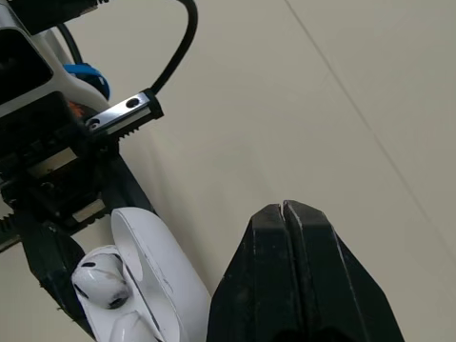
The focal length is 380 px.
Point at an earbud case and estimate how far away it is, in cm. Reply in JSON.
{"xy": [170, 295], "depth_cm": 9.6}
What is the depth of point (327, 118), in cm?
36.1
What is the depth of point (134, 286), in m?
0.107
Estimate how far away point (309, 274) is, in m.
0.066
